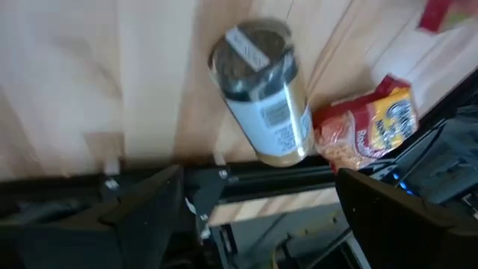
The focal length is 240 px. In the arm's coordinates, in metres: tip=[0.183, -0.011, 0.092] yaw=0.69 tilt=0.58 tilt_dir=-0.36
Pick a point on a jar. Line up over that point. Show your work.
Jar: at (261, 94)
Going straight down, the gripper lands at: (222, 86)
Error right in the picture ≈ 0.020 m
Error up in the picture ≈ 0.000 m
Picture right, in the arm's axes = (cos(yaw), sin(yaw)) = (cos(0.69), sin(0.69)) = (0.771, 0.637)
Picture up, in the arm's axes = (-sin(yaw), cos(yaw)) = (-0.637, 0.771)
Move = error right * picture right + error up * picture up = 0.020 * (0.771, 0.637) + 0.000 * (-0.637, 0.771) = (0.015, 0.013) m
Target = tip + move = (0.183, -0.011) + (0.015, 0.013) = (0.198, 0.002) m
Distance to move = sqrt(0.015^2 + 0.013^2) = 0.01985 m
Lined up before moving (within 0.02 m)? 0.01985 < 0.02, so yes
